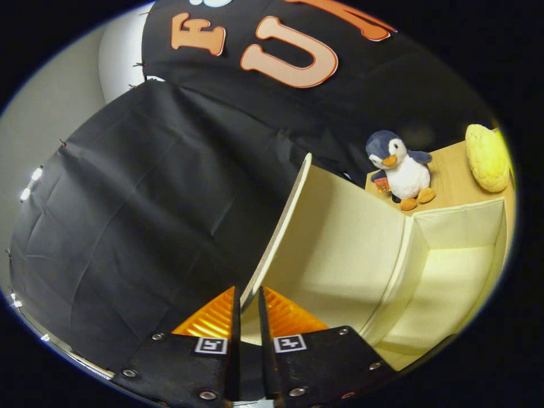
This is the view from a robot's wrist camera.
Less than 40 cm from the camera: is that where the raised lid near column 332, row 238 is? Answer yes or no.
Yes
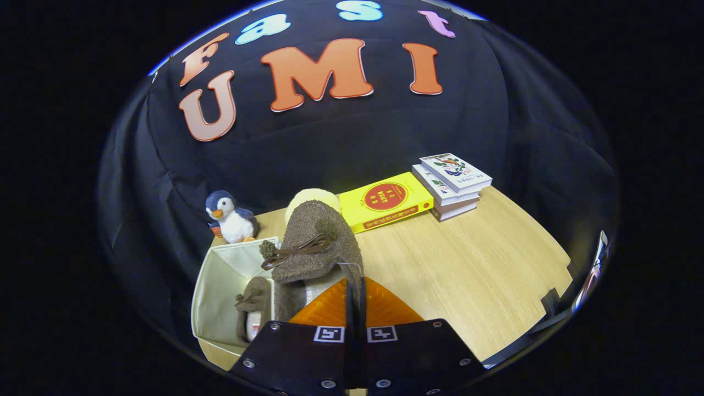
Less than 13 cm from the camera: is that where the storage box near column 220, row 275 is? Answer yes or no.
No
